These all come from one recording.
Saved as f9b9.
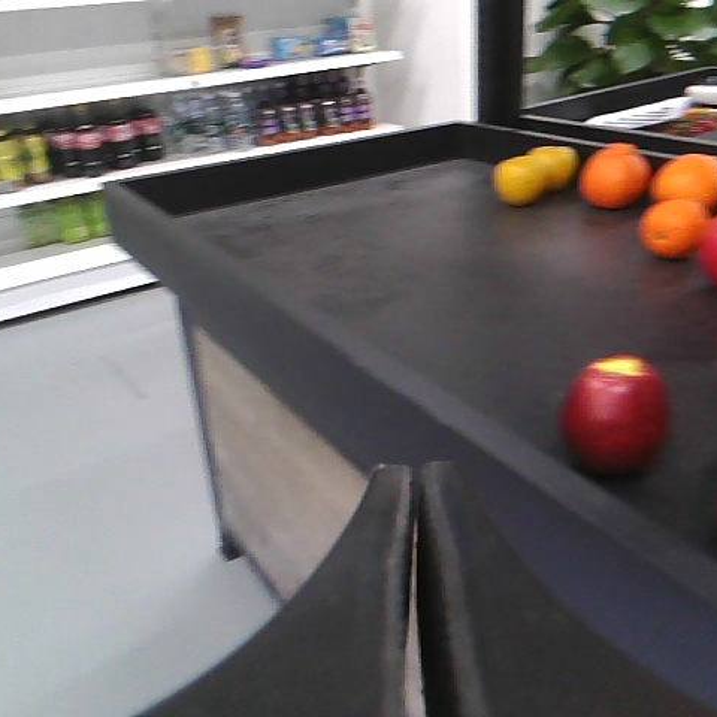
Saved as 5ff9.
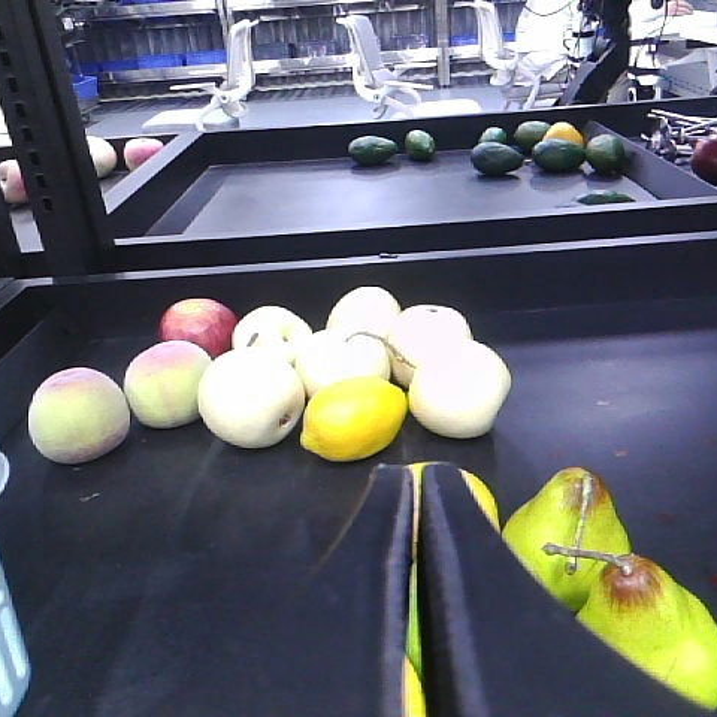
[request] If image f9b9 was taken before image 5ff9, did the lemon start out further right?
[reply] yes
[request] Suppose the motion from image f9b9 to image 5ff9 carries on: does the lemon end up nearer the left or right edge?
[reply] left
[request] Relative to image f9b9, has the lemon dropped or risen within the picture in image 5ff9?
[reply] dropped
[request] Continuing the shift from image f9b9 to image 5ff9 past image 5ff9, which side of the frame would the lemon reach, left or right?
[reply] left
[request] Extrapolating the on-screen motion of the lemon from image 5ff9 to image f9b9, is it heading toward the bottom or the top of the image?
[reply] the top
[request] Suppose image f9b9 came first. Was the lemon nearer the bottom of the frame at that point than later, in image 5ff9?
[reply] no
